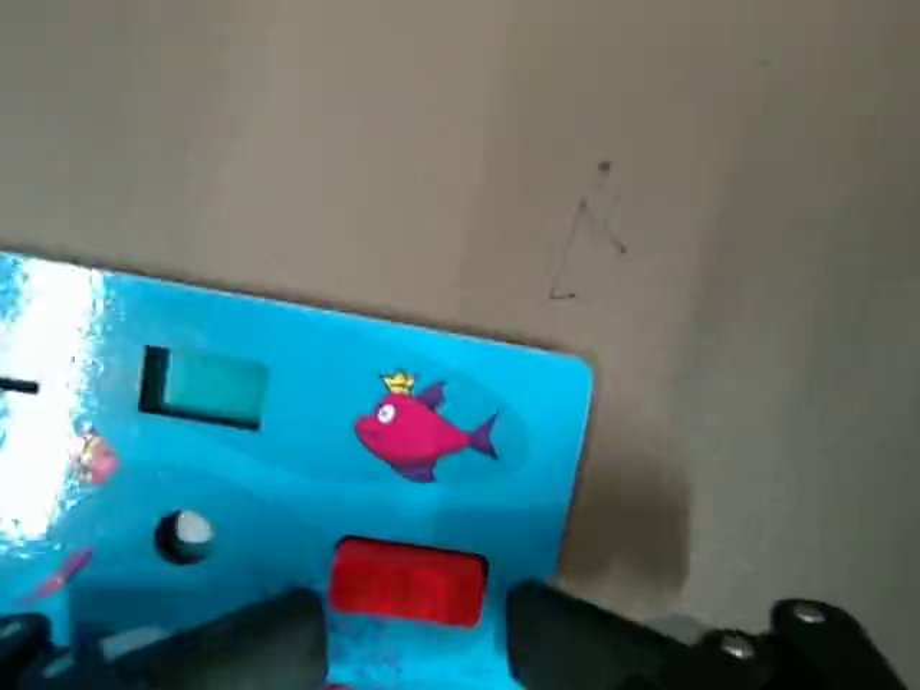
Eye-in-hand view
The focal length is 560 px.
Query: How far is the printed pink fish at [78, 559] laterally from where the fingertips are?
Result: Left 8.0 cm
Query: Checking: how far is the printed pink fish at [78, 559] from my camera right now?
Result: 12.7 cm
